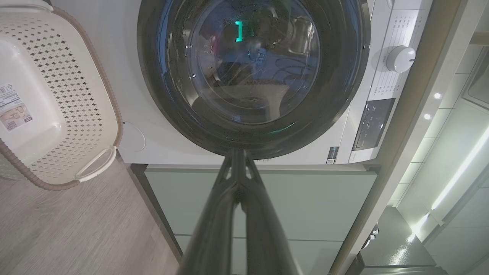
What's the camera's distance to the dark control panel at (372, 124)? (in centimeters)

50.1cm

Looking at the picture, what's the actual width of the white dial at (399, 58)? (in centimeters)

5.6cm

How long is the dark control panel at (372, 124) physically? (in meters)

0.151m

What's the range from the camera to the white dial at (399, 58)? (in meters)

0.395m

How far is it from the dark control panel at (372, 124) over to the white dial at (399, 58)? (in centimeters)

17.6cm

